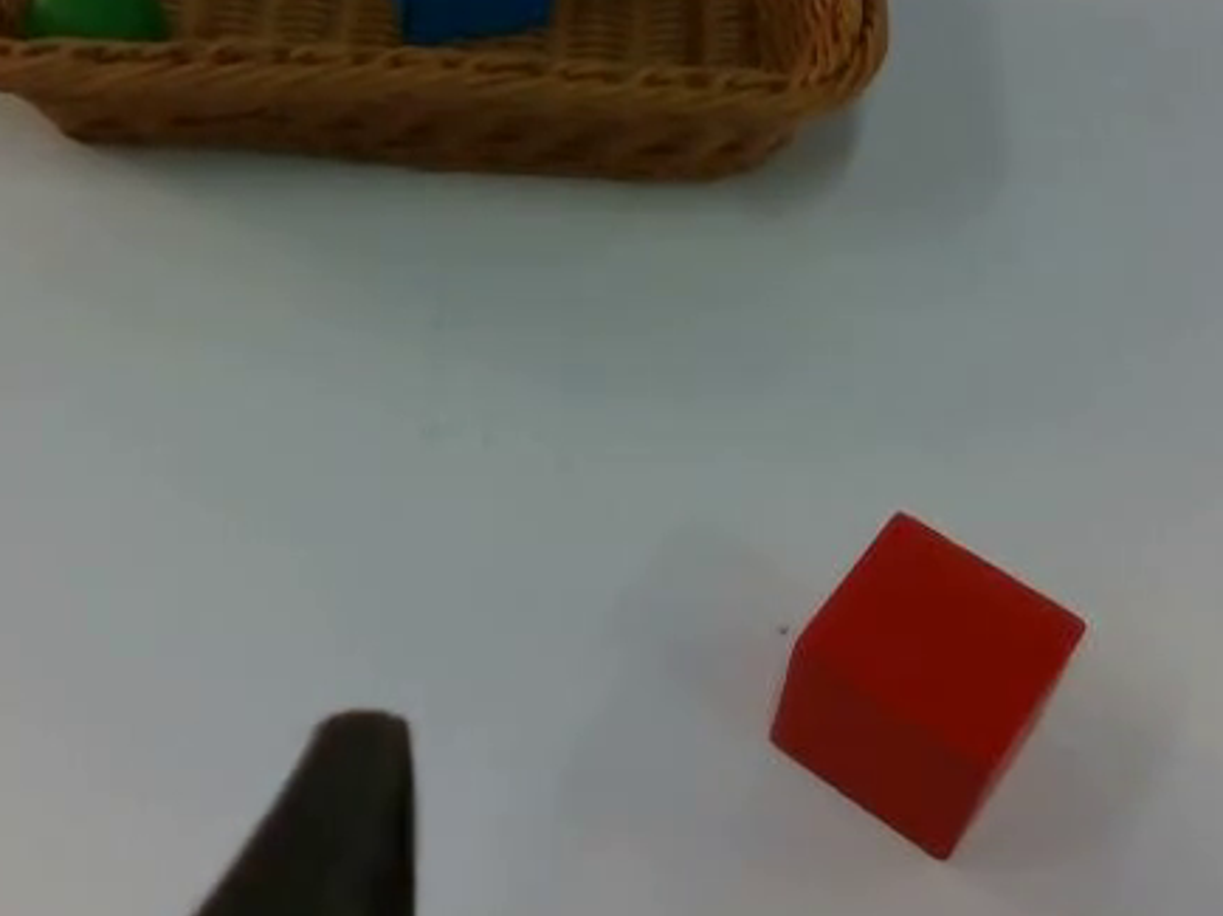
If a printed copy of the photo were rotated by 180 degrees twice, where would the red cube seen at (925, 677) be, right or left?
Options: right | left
right
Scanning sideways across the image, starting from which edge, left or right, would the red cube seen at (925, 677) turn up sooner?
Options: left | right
right
